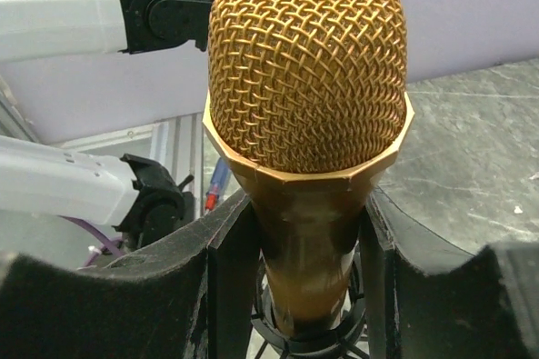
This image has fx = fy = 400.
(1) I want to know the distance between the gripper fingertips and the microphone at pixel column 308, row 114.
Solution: 7.5 centimeters
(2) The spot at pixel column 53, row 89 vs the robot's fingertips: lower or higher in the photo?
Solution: higher
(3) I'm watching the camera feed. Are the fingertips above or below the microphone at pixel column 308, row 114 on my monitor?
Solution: below
